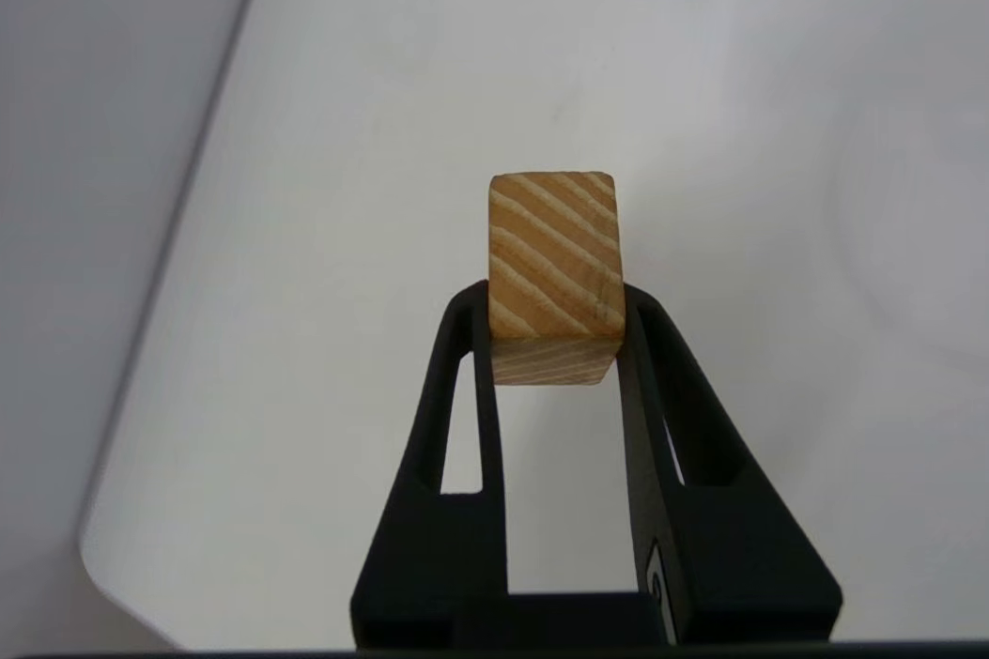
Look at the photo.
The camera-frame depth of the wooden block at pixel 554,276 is 11.3 cm.
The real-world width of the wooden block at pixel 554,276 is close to 2.5 cm.
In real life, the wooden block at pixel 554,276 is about 4.5 cm long.
